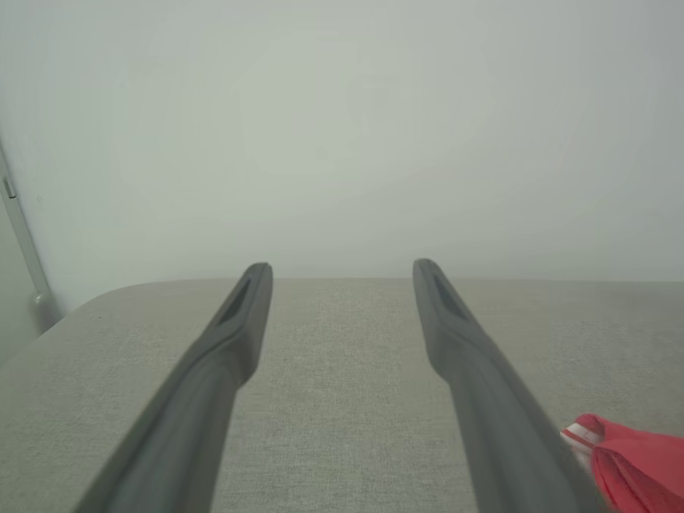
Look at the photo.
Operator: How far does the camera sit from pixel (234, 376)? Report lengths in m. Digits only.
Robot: 0.080
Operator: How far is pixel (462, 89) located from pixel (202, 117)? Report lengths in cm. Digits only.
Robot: 45.0
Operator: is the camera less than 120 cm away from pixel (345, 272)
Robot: yes
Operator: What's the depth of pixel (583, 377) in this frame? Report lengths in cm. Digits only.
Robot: 32.1
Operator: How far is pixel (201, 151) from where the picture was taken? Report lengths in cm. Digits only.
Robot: 64.5
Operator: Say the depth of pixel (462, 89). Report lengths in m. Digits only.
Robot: 0.592
